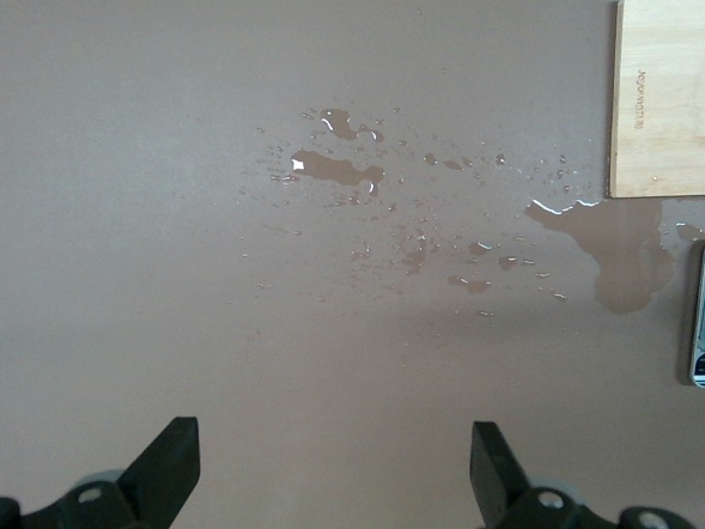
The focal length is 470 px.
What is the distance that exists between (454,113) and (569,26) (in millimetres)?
175

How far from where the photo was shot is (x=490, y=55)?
22.44 inches

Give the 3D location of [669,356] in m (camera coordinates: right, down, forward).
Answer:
(0.440, 0.127, 0.624)

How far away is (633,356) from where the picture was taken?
0.624 metres

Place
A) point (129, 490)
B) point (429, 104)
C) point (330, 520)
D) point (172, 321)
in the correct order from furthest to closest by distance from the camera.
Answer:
point (330, 520)
point (172, 321)
point (429, 104)
point (129, 490)

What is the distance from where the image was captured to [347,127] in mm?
582

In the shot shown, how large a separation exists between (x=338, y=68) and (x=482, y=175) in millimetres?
224

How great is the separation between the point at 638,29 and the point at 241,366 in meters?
0.658

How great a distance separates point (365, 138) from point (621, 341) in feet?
1.452

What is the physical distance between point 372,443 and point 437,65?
0.506 metres

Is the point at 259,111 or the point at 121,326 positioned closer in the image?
the point at 259,111

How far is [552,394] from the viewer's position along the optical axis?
63.2 centimetres

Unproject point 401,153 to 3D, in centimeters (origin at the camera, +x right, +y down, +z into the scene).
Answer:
(6.2, -14.0, 58.7)

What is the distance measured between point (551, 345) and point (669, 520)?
0.569 meters

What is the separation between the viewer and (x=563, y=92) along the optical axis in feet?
1.888

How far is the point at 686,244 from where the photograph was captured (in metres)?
0.602

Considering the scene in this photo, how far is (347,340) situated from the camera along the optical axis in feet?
2.037

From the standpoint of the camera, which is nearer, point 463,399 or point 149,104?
point 149,104

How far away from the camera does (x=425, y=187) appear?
593 millimetres

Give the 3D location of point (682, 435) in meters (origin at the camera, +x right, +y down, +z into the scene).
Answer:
(0.472, 0.244, 0.640)

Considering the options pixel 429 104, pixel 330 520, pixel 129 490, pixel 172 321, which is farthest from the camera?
pixel 330 520

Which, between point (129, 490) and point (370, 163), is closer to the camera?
point (129, 490)

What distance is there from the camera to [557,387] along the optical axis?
24.82 inches
